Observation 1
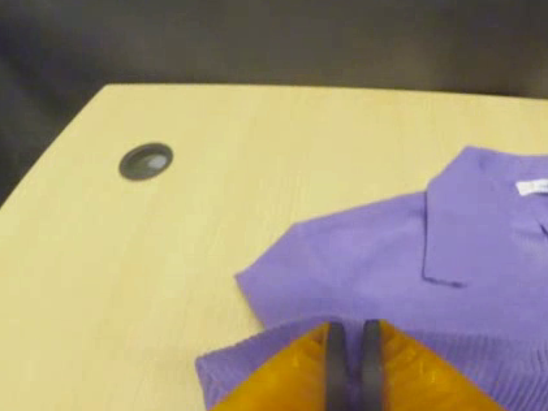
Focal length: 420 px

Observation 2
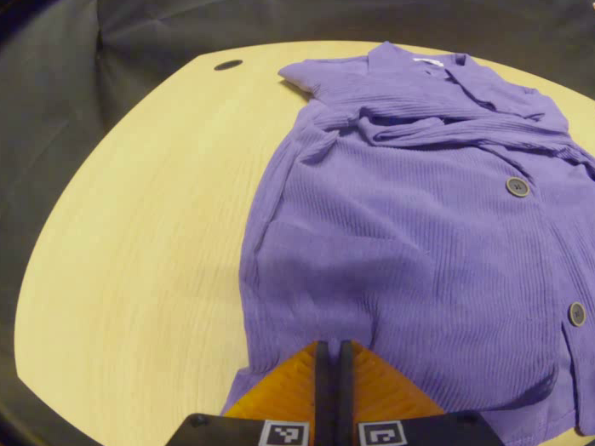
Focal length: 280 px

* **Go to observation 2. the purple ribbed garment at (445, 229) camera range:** 16.1 cm
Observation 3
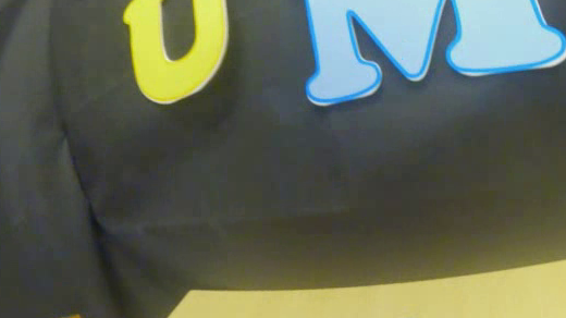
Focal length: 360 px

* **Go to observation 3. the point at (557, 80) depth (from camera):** 37.2 cm
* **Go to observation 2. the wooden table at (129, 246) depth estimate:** 20.5 cm
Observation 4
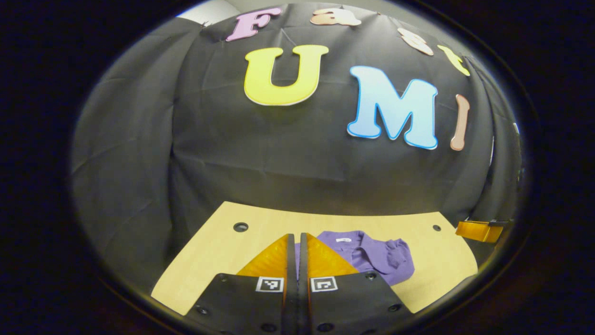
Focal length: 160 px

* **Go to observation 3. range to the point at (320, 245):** 59.1 cm
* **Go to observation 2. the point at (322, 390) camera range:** 9.2 cm
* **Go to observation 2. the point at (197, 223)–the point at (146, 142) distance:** 19.1 cm
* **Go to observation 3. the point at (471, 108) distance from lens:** 43.4 cm
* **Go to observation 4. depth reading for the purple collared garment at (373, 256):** 34.3 cm
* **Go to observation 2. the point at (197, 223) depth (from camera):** 20.9 cm
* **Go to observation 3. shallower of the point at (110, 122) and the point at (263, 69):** the point at (263, 69)
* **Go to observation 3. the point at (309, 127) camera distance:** 53.7 cm
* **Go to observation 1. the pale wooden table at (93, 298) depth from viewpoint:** 28.4 cm
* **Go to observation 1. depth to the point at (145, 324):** 26.7 cm
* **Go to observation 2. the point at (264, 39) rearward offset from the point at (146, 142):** 22.9 cm
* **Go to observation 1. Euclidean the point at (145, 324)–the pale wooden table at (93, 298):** 5.1 cm
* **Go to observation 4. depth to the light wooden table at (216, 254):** 33.2 cm
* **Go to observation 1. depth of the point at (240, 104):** 44.4 cm
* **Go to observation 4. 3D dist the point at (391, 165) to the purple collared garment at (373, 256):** 39.3 cm
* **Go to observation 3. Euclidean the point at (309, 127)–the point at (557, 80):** 36.3 cm
